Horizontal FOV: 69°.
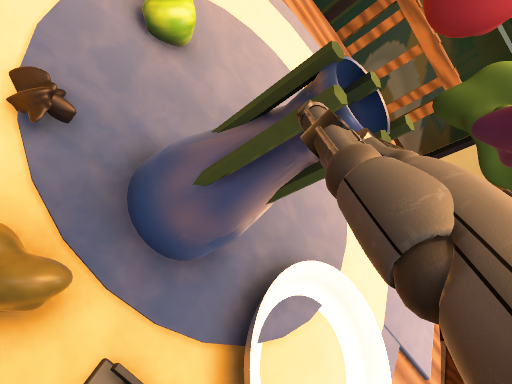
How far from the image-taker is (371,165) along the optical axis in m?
0.095

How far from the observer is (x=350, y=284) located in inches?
22.41

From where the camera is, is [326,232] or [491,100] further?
[326,232]

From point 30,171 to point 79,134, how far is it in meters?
0.067

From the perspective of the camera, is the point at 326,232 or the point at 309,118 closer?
the point at 309,118

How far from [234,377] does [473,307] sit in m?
0.414

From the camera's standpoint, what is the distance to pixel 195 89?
0.540 metres

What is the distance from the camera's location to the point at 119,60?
0.464 meters

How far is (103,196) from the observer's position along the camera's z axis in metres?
0.389

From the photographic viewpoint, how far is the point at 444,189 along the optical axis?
0.277ft

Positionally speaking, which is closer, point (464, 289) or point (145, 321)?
point (464, 289)

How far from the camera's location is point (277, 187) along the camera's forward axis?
32.9cm

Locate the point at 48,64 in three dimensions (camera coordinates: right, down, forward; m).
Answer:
(-0.223, -0.137, 0.398)

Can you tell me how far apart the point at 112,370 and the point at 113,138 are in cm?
24.0

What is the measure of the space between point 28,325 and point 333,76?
314 mm

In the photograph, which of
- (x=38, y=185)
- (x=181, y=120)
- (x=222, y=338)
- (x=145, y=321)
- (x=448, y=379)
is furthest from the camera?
(x=448, y=379)

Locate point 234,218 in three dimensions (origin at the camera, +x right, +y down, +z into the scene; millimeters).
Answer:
(-21, 25, 356)

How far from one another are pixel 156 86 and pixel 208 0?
24.7 cm

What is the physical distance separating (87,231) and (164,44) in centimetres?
30.1

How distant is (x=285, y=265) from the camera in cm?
54.1

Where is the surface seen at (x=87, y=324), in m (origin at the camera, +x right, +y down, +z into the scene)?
(-0.154, 0.121, 0.339)

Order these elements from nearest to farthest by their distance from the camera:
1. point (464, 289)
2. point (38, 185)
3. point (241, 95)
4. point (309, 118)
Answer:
point (464, 289), point (309, 118), point (38, 185), point (241, 95)

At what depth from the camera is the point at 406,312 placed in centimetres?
73.7
